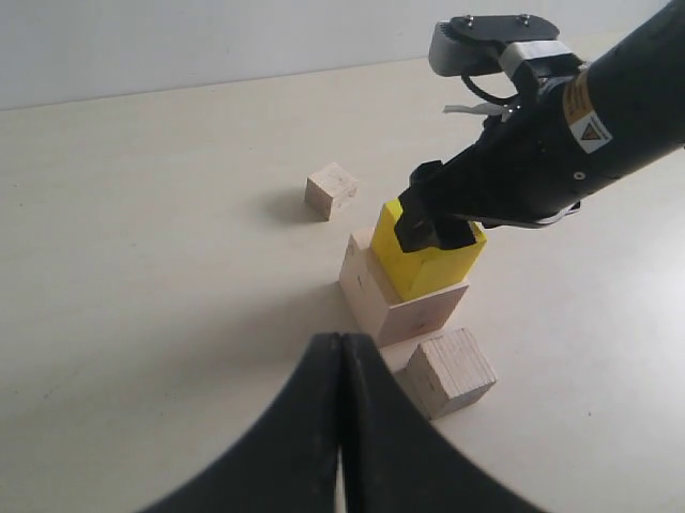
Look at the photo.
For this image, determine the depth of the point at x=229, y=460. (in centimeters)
Approx. 6.9 centimeters.

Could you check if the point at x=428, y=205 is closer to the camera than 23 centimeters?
Nope.

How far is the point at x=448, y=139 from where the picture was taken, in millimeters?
Approx. 687 millimeters.

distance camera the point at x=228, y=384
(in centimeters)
Approx. 44.3 centimeters.

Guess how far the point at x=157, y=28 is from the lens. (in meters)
Approx. 0.600 meters.

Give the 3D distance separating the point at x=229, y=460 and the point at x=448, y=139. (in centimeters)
Approx. 65.5 centimeters.

